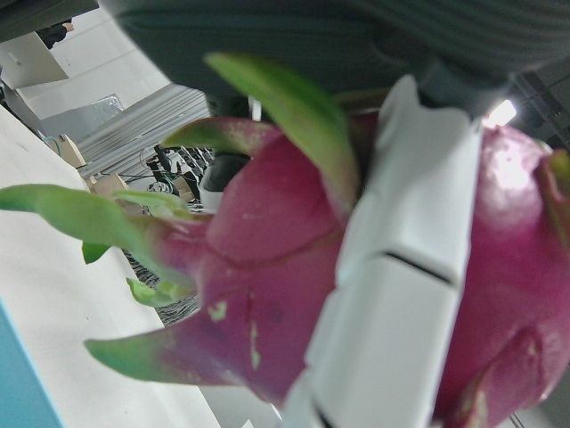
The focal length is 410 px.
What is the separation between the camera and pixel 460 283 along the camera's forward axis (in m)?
0.07

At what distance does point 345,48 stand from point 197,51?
3.2cm

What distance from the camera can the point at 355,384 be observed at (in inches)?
2.56

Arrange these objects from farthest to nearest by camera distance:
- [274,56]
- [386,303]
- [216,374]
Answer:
[216,374] → [274,56] → [386,303]

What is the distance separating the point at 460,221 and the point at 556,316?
0.04 meters

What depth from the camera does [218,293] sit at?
0.10 metres

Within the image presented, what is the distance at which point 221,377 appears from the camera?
0.11 meters

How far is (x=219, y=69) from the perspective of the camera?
9.2cm

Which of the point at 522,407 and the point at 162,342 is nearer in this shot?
the point at 522,407

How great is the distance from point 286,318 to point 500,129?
6.8 centimetres

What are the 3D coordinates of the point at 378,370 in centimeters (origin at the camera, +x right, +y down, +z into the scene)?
(1.5, 2.5, 6.5)

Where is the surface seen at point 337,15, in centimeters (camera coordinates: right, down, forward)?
(1.0, -3.8, 8.0)

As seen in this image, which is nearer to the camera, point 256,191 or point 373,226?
point 373,226

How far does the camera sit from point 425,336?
67 mm

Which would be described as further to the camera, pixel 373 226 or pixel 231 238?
pixel 231 238

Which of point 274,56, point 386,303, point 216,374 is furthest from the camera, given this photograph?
point 216,374

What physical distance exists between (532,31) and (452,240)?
38mm

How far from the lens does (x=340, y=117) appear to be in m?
0.09

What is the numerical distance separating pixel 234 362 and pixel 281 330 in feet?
0.06

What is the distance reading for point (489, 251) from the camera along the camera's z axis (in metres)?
0.09

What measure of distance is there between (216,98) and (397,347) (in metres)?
0.09

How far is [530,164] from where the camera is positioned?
95 millimetres

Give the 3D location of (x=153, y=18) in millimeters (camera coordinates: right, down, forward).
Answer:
(-27, -40, 84)
